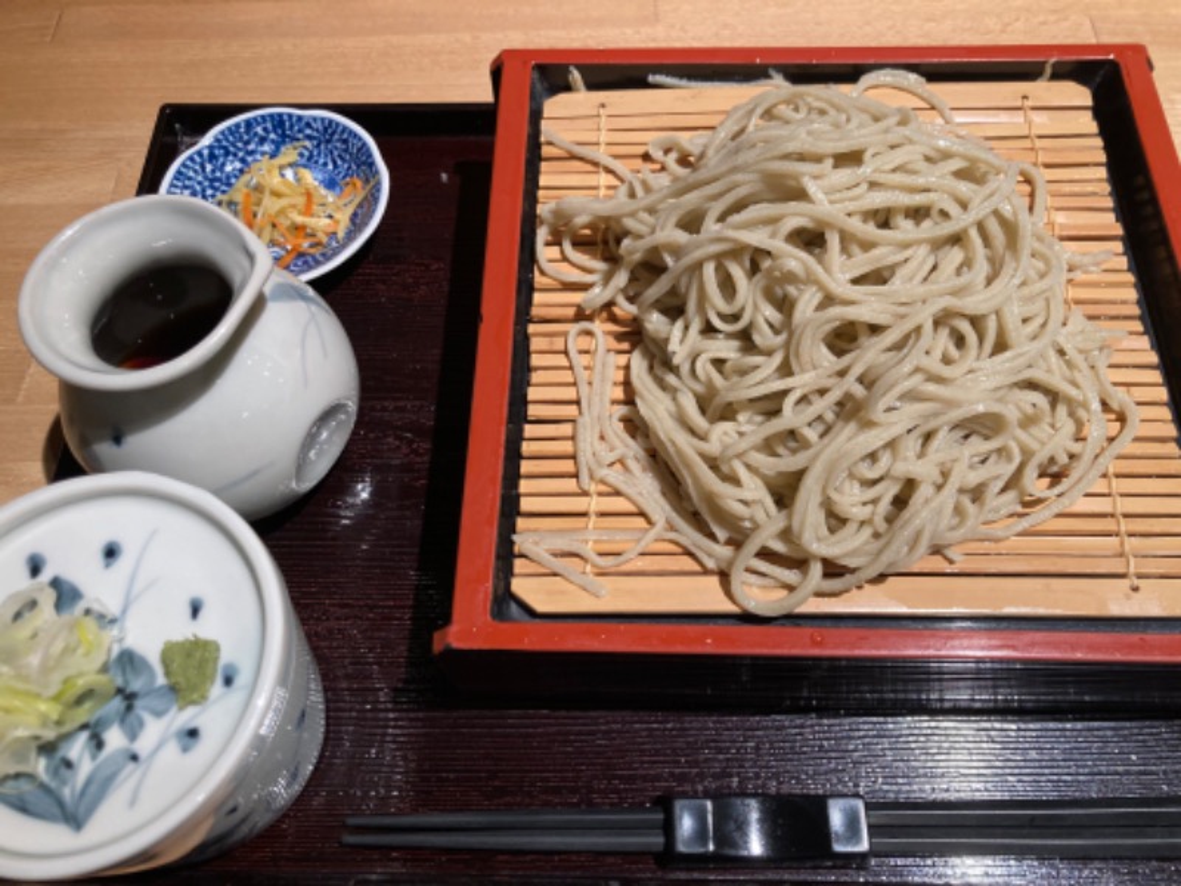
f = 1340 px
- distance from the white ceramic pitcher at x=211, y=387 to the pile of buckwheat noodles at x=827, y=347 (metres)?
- Just about 0.173 m.
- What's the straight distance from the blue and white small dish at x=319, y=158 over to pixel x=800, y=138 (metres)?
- approx 0.194 m
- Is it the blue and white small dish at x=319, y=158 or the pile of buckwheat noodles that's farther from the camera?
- The blue and white small dish is further.
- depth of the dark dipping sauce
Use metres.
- That's 0.376 m.
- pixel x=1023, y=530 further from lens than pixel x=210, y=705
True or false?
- True
